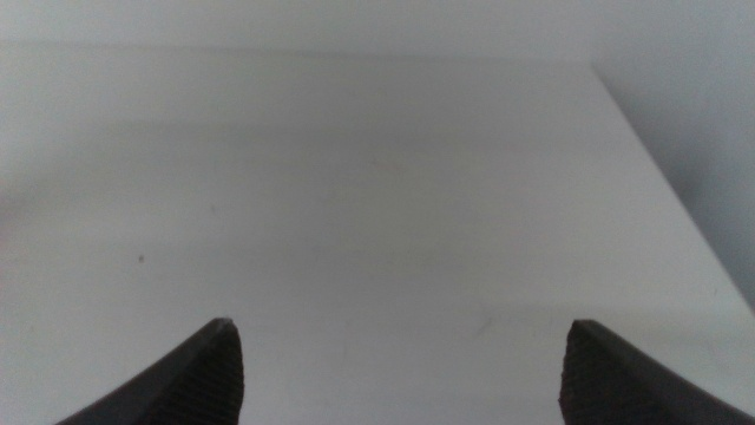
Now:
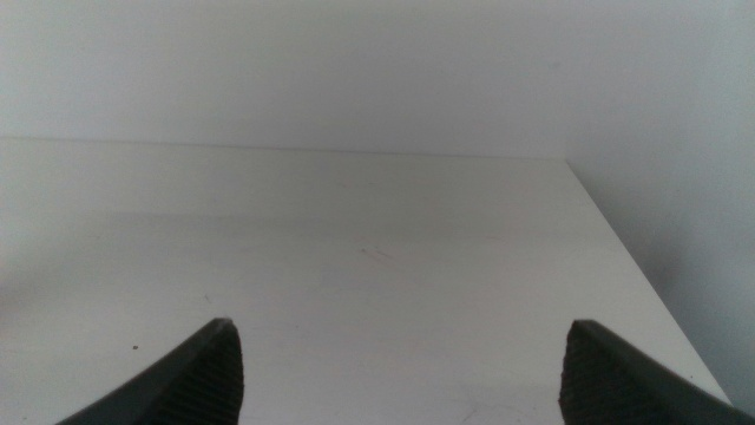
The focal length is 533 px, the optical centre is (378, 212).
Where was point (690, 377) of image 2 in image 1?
[720, 284]
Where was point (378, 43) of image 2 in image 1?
out of view
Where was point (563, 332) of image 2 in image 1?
[586, 240]
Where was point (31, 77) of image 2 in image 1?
out of view
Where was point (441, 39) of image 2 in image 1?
out of view
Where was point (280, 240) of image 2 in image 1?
[287, 151]
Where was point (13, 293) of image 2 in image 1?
[12, 207]
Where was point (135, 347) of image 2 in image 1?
[141, 259]
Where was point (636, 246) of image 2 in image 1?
[661, 156]
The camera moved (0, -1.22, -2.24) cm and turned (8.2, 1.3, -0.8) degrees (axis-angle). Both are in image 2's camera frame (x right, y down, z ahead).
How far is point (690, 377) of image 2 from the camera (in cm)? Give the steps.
In image 1: (720, 284)
Lens distortion: small
Without the rotation = (720, 284) rotated by (-8.2, -1.3, 0.8) degrees = (712, 367)
Shift in x = 712 - 690 = 22 px
Pixels from centre = 712 - 378 = 334 px
Depth = (focal length * move right - pixels from centre * move ahead) / shift = (533 * 0 - 334 * (-2.24)) / 22 = (0 - (-748.16)) / 22 = 748.16 / 22 = 34.0 cm
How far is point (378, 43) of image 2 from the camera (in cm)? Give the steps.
In image 1: out of view, so can't triangulate
Depth: about 58.7 cm
